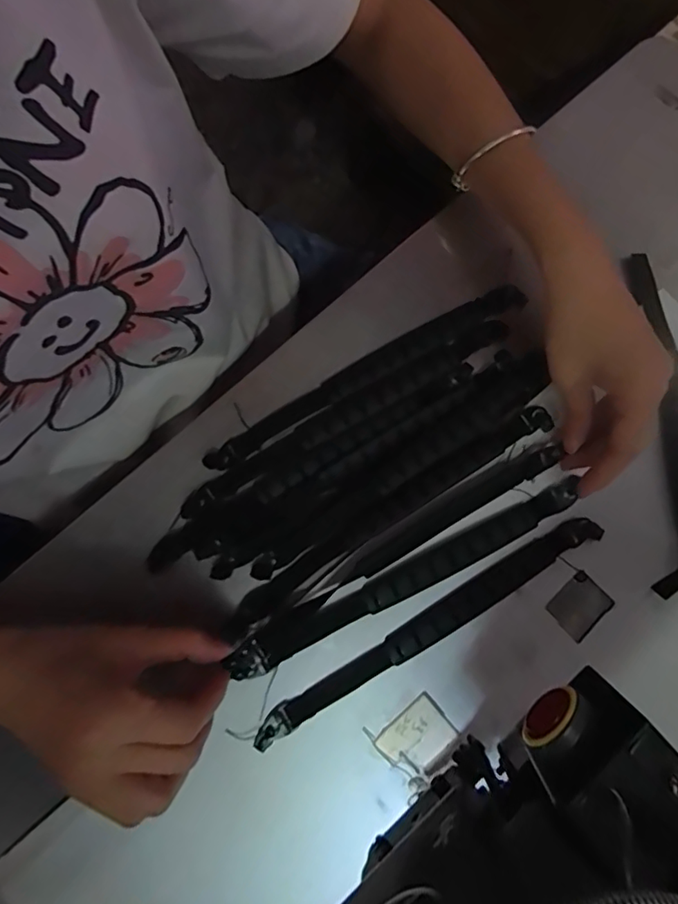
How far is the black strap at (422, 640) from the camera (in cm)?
32.0
